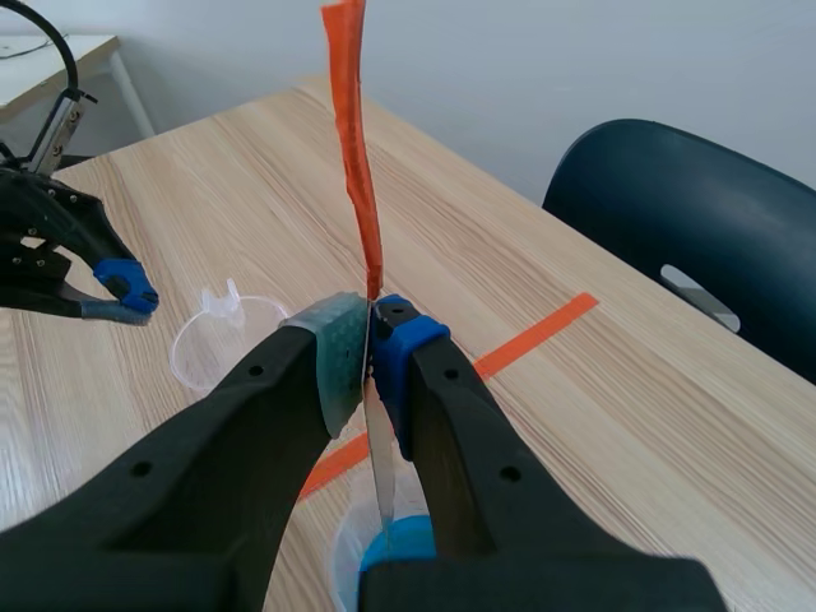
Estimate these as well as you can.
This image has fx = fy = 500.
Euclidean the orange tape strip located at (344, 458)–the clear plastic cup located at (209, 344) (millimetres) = 146
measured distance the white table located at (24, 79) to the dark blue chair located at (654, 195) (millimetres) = 1213
